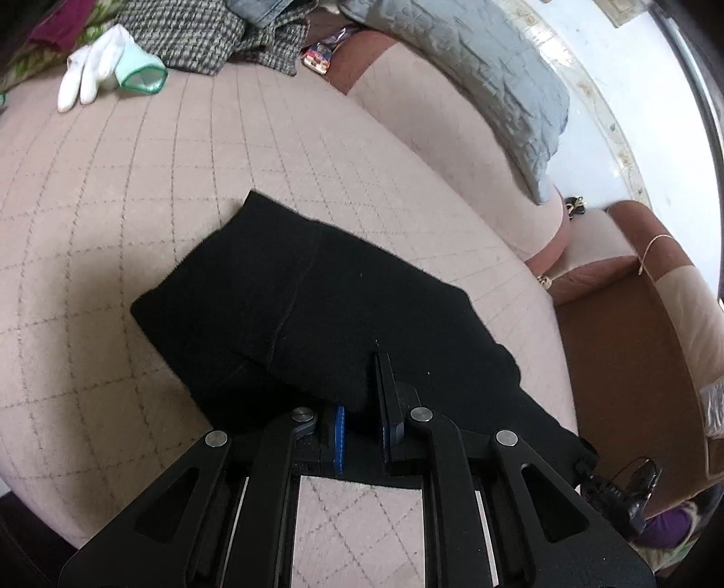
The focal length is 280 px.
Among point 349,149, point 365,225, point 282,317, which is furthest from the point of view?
point 349,149

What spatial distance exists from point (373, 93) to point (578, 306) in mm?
852

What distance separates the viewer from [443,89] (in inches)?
18.14

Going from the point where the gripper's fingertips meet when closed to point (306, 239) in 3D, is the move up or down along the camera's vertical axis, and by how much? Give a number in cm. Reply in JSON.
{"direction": "up", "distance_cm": 7.1}

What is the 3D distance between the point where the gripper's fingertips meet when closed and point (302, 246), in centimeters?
8.4

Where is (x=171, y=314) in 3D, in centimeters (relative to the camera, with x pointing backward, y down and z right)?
(-11.0, 0.9, -8.8)

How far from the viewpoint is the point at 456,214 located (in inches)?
17.62

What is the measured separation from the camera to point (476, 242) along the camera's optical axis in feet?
1.460

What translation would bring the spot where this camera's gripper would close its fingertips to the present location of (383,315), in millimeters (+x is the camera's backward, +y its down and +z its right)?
(-41, -22, 16)

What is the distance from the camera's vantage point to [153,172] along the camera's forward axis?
13.8 cm

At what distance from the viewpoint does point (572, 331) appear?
26.01 inches

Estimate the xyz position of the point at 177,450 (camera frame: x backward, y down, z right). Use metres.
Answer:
(-0.088, 0.068, -0.079)

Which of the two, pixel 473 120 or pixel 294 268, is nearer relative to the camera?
pixel 294 268

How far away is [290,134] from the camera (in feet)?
0.851

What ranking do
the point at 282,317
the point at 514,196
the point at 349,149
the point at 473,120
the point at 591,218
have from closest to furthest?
the point at 282,317 → the point at 349,149 → the point at 473,120 → the point at 514,196 → the point at 591,218

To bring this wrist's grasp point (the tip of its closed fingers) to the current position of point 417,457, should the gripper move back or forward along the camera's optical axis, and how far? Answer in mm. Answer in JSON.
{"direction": "back", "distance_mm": 66}

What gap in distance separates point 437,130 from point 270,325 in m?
0.572

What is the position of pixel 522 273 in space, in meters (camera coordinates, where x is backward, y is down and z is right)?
(-0.572, -0.051, 0.386)

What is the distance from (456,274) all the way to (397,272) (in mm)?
160

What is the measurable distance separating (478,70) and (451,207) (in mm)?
335

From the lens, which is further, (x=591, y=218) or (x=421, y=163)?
(x=591, y=218)

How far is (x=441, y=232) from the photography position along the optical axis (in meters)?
0.368

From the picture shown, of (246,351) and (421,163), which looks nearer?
(246,351)

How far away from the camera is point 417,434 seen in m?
0.072

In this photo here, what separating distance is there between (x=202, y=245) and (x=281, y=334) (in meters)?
0.068

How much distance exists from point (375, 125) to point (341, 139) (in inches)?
6.56

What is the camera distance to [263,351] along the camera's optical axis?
0.399 feet
